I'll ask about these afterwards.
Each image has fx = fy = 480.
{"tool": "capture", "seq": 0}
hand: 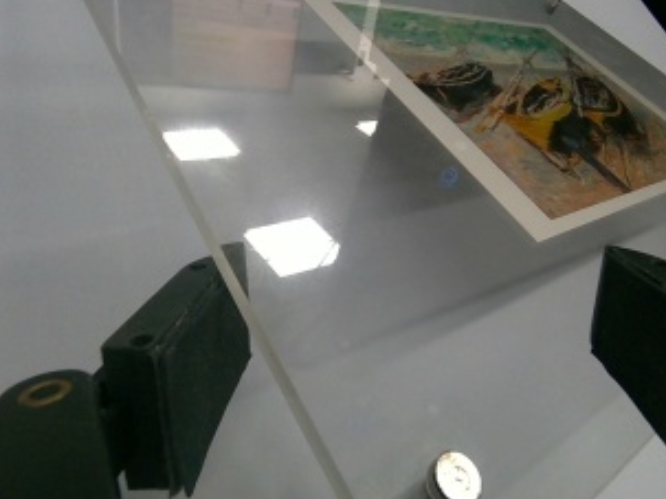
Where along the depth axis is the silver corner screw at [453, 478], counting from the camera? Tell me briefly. 6.1 cm, roughly.
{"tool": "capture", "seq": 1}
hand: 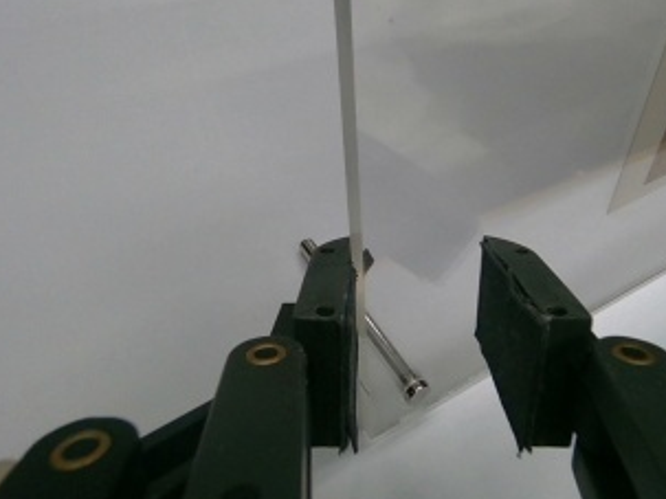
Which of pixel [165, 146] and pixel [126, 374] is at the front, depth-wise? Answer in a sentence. It's pixel [126, 374].
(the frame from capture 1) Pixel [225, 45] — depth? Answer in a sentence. Pixel [225, 45] sits about 24.2 cm away.
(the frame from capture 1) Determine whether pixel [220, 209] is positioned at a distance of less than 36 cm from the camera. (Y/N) Y
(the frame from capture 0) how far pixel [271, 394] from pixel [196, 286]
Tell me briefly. 5.2 cm
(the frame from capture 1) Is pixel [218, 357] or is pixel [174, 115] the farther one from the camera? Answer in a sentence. Pixel [174, 115] is further away.
